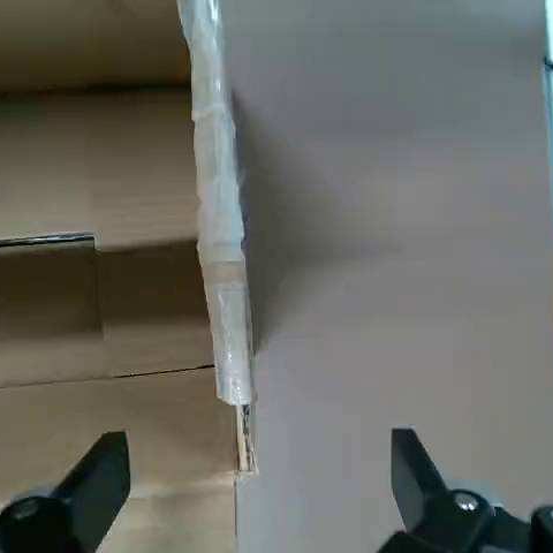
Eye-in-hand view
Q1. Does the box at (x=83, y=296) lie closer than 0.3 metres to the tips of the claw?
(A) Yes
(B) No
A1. A

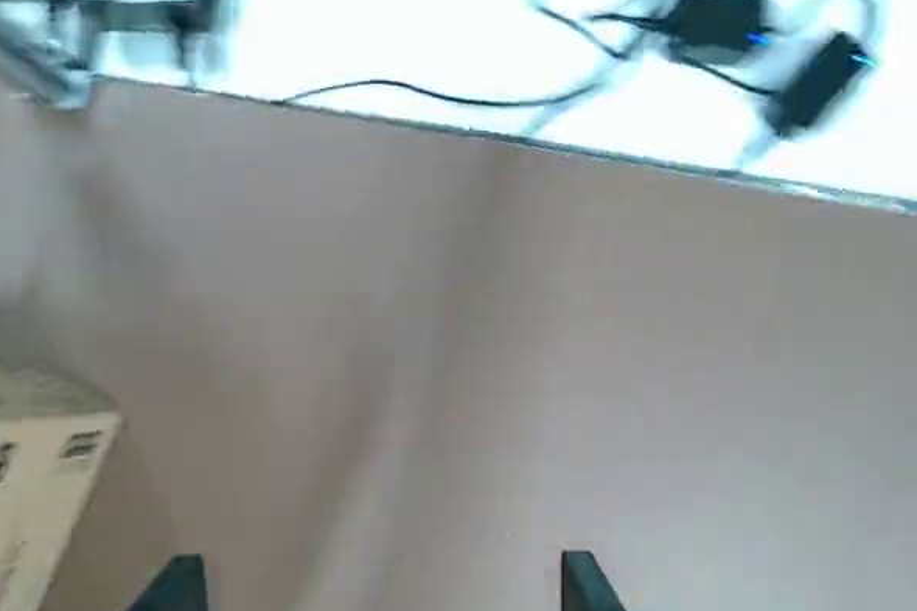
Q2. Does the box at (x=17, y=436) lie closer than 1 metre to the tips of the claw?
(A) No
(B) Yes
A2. B

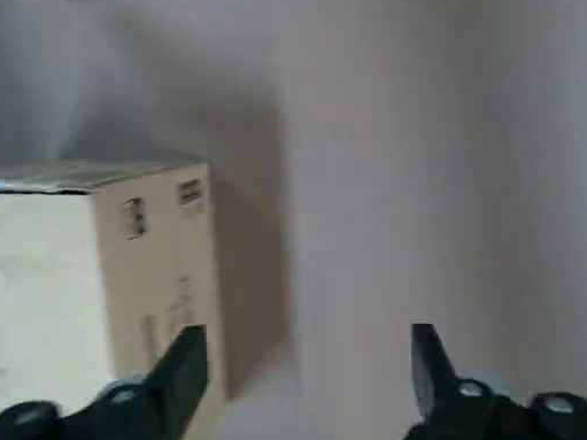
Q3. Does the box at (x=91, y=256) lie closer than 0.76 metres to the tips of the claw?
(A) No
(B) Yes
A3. B

